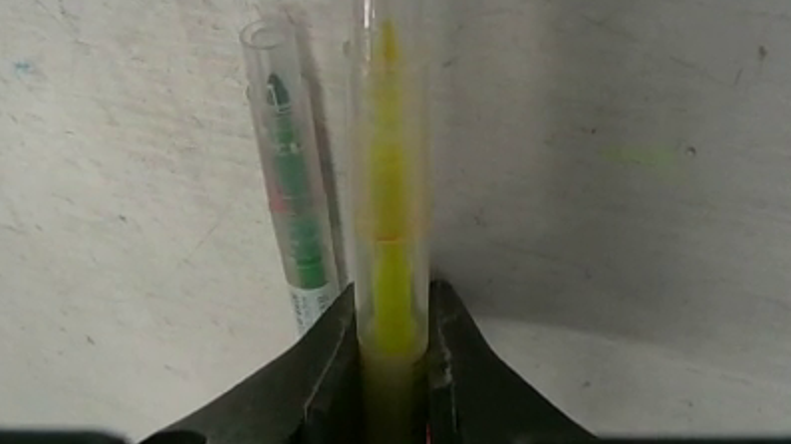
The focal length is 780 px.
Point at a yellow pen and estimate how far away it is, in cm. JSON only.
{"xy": [387, 46], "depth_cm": 9.9}
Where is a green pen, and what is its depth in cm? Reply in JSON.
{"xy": [271, 62], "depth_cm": 11.3}
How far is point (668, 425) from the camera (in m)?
0.152
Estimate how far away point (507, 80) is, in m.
0.109
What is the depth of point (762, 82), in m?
0.095
